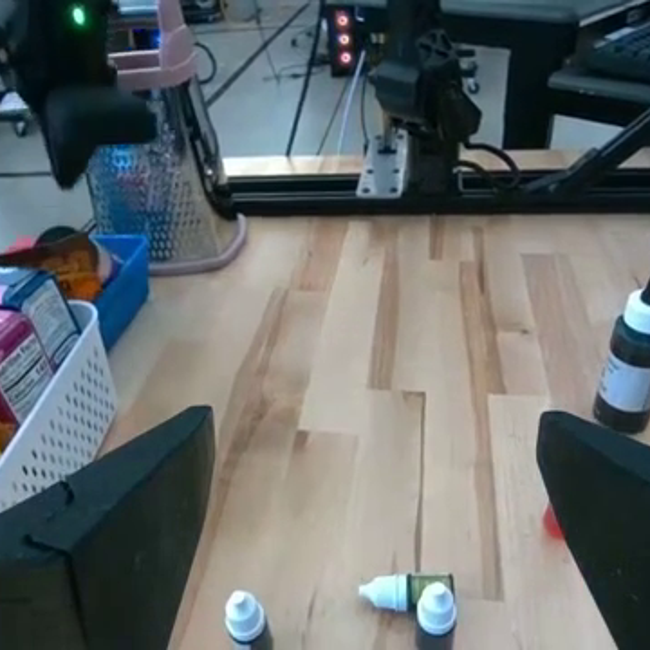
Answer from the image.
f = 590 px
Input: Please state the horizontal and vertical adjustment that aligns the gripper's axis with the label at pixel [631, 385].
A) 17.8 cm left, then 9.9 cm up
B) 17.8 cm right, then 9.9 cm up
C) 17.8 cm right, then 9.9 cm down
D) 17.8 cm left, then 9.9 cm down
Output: C
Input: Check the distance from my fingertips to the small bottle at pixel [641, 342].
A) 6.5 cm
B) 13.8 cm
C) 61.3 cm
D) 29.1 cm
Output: D
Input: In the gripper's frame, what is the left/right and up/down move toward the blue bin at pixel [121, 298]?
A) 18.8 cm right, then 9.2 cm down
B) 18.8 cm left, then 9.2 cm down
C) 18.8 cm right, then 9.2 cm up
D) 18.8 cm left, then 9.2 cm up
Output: B
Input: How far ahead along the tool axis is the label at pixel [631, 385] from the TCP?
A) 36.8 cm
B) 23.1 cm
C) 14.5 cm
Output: B
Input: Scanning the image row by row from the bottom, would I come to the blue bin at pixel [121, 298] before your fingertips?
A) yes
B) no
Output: B
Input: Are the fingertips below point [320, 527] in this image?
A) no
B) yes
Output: A
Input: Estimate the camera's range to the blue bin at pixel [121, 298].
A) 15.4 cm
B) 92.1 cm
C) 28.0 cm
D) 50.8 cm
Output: D
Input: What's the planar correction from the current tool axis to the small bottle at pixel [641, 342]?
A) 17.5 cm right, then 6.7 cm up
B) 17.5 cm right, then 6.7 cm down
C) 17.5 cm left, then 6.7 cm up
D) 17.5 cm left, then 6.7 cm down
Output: B
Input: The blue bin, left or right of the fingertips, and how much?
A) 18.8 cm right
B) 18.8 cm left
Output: B
